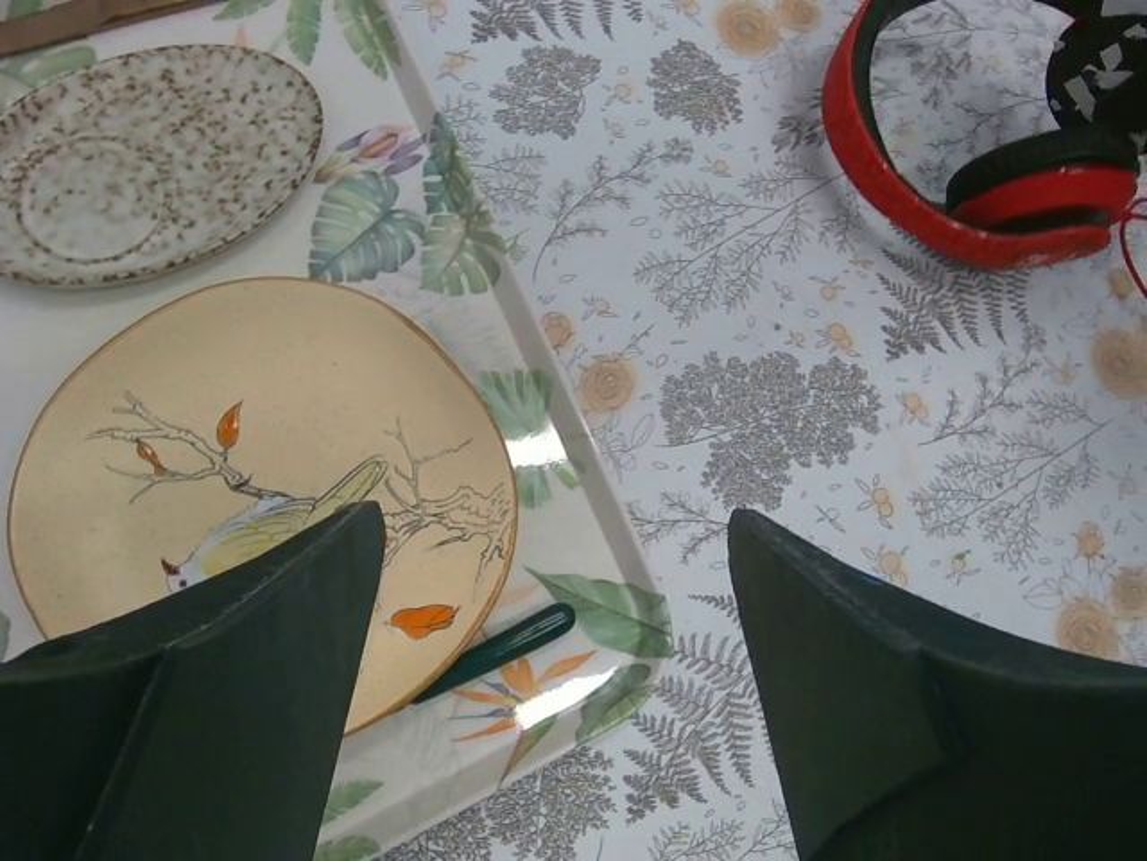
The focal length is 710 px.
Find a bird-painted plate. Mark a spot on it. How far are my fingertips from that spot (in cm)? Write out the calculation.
Where the fingertips would meet: pixel (553, 522), depth: about 14.9 cm
Bird-painted plate: pixel (260, 404), depth: about 32.0 cm
Forward = object depth - fingertip depth = 32.0 - 14.9 = 17.1 cm
Right of the fingertips: about -13.5 cm
Down from the fingertips: about -3.3 cm
Straight-line distance = sqrt(forward^2 + right^2 + down^2) = sqrt(17.1^2 + (-13.5)^2 + (-3.3)^2) = 22.0 cm
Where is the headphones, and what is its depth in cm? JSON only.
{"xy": [1036, 201], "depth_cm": 36.0}
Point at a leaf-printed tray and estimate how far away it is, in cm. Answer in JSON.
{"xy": [391, 223], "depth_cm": 36.0}
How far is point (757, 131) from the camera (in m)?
0.420
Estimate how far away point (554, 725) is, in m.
0.328
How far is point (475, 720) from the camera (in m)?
0.324
